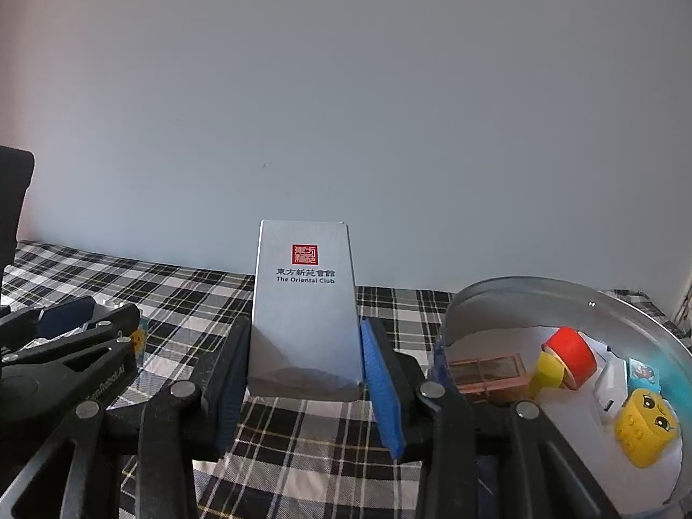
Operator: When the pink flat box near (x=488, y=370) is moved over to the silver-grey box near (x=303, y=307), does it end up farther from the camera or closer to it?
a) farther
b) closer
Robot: b
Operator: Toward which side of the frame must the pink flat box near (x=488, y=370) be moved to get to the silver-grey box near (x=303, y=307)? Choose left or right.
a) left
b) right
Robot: a
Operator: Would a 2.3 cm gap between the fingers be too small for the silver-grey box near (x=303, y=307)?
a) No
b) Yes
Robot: b
